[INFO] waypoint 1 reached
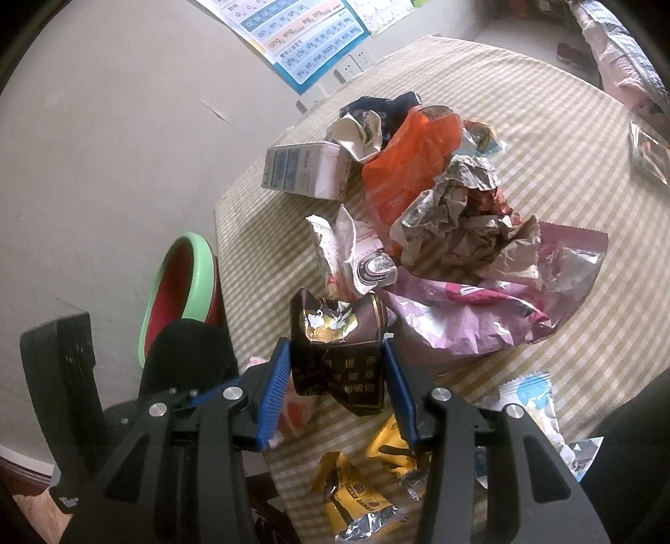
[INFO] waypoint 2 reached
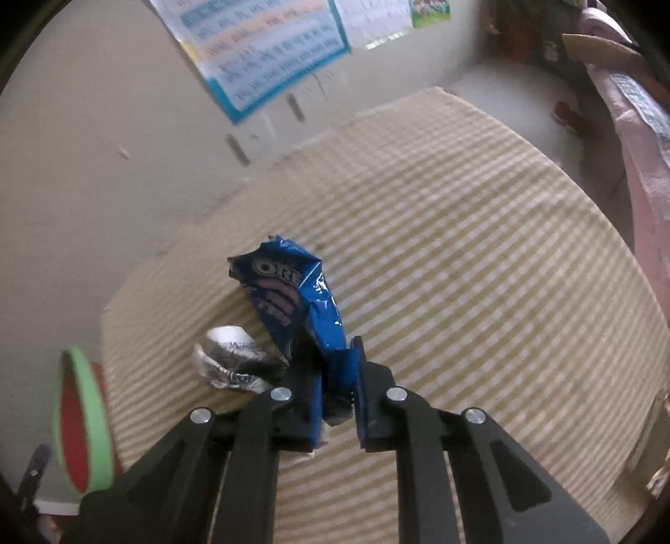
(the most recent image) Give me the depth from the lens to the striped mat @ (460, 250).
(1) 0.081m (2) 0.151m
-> (2)
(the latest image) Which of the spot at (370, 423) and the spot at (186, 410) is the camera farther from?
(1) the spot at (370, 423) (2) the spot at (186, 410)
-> (2)
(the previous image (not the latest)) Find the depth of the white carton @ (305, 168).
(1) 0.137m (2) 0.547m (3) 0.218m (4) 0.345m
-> (3)
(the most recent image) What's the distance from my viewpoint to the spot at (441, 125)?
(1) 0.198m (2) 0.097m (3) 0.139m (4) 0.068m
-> (1)
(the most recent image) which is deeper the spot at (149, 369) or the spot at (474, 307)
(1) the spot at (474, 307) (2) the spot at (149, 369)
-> (2)
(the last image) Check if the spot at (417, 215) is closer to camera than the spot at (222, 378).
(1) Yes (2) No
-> (2)
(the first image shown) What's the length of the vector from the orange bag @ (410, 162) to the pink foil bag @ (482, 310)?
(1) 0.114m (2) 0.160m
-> (1)
